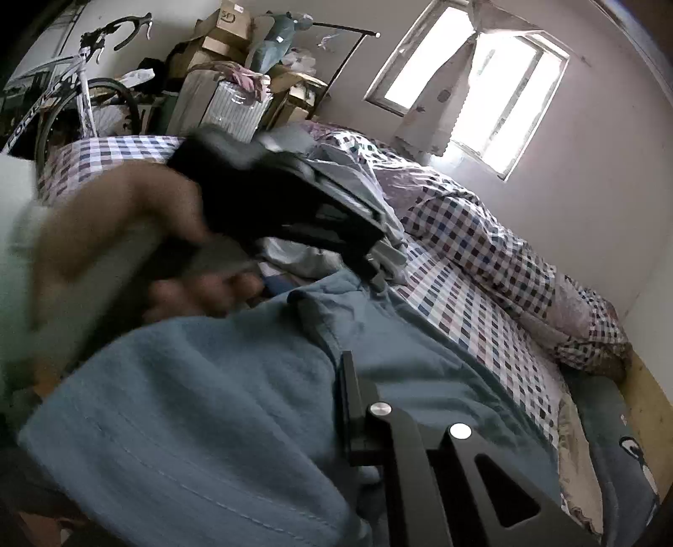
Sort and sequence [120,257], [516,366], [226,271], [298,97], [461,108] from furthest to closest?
[298,97]
[461,108]
[516,366]
[226,271]
[120,257]

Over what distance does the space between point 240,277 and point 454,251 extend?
823mm

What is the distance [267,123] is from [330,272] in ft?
4.38

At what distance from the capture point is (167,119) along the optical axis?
3.158ft

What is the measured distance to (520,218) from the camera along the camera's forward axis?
41.06 inches

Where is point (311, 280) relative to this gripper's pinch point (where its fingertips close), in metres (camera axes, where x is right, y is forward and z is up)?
(-0.025, 0.173, 0.050)

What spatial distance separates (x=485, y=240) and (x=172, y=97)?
1.66 metres

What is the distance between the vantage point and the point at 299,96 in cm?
113.7

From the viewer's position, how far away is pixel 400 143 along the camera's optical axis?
1161mm

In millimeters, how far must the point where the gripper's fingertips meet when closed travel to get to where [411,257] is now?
560

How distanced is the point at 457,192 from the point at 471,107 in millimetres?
818

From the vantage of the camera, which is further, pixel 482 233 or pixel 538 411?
pixel 482 233

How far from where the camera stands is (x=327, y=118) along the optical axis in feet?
4.49

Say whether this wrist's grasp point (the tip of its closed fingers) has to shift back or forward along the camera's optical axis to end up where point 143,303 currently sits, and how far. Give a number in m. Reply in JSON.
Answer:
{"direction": "back", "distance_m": 0.046}

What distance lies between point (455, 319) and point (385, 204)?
27.5cm

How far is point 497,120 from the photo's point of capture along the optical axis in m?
1.01

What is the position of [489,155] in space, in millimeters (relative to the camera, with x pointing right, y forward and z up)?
(885, 1108, 769)

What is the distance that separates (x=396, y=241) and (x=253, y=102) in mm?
1115

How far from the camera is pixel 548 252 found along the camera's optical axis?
1.00 m

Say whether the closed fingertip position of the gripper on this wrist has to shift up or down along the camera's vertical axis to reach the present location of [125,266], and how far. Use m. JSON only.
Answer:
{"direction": "up", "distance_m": 0.046}

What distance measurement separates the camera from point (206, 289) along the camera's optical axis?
108 mm

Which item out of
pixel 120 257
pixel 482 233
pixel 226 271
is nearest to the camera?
pixel 120 257

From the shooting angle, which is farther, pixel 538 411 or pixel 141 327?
pixel 538 411

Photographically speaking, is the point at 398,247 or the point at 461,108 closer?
the point at 398,247

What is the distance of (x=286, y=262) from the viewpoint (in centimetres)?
29.2

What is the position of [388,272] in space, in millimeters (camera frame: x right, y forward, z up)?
(95, 427, 34)

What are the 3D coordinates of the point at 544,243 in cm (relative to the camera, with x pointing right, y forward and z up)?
(111.7, 100.3, 25.7)
